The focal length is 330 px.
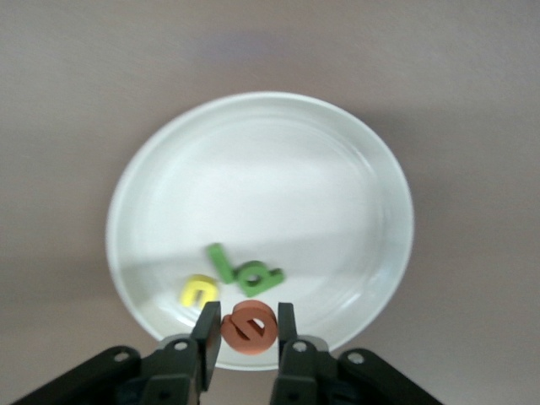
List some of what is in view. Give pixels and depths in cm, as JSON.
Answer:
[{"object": "beige plate", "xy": [337, 169], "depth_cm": 22.0}]

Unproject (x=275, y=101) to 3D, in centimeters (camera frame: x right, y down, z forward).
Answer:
(0.2, -5.9, 19.0)

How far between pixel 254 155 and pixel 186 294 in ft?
0.362

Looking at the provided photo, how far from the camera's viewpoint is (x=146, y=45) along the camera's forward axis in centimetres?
19.1

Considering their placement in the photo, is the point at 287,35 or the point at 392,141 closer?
the point at 287,35

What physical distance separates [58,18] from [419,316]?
333 millimetres

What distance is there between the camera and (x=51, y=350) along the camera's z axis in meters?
0.246

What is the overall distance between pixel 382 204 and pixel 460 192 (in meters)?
0.072

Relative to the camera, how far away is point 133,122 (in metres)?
0.203

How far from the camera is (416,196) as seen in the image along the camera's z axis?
9.61 inches

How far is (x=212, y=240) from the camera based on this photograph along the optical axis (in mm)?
230

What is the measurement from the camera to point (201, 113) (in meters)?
0.185

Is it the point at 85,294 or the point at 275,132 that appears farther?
the point at 85,294

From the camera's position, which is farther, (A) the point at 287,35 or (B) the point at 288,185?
(B) the point at 288,185

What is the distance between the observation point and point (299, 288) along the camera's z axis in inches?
9.85

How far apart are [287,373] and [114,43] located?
196 mm

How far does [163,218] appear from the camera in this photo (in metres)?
0.217

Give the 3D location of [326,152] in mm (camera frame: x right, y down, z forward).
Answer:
(36, -34, 215)
